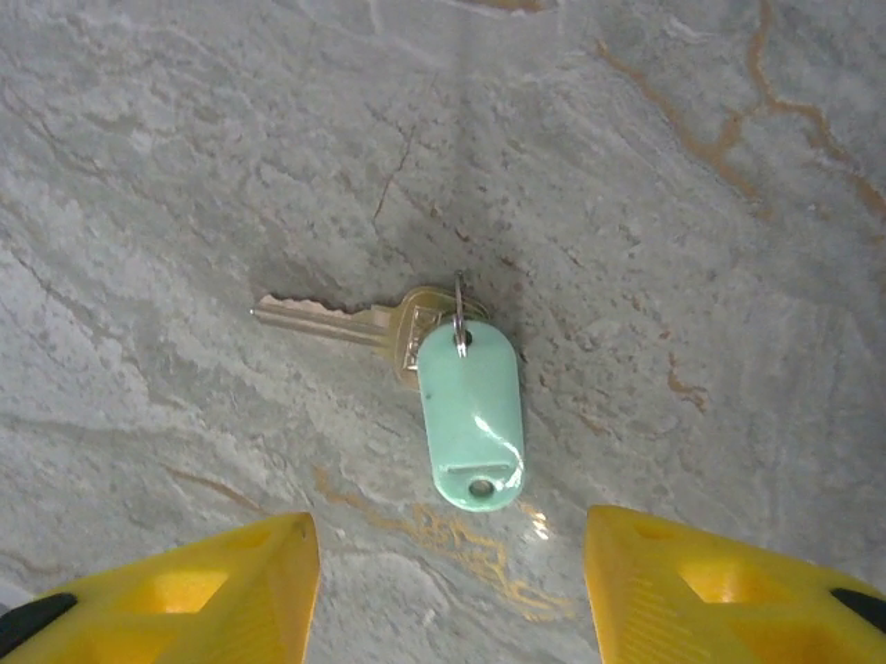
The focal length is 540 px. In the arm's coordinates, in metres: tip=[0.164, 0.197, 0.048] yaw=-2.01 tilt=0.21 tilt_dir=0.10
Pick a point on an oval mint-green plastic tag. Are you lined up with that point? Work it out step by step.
Oval mint-green plastic tag: pixel (471, 410)
Where the gripper would land: (463, 461)
Offset right in the image ≈ 0.002 m
Offset up in the image ≈ 0.012 m
Image right, in the arm's axes = (cos(yaw), sin(yaw)) = (cos(-2.01), sin(-2.01)) = (-0.425, -0.905)
Image up, in the arm's axes = (-sin(yaw), cos(yaw)) = (0.905, -0.425)
Move = offset right × image right + offset up × image up = 0.002 × (-0.425, -0.905) + 0.012 × (0.905, -0.425) = (0.010, -0.007) m
Goal = tip + move = (0.164, 0.197) + (0.010, -0.007) = (0.174, 0.190) m
Length of the move = √(0.010² + (-0.007)²) = 0.012 m
Lined up (within 0.02 m)? 0.012 < 0.02, so yes
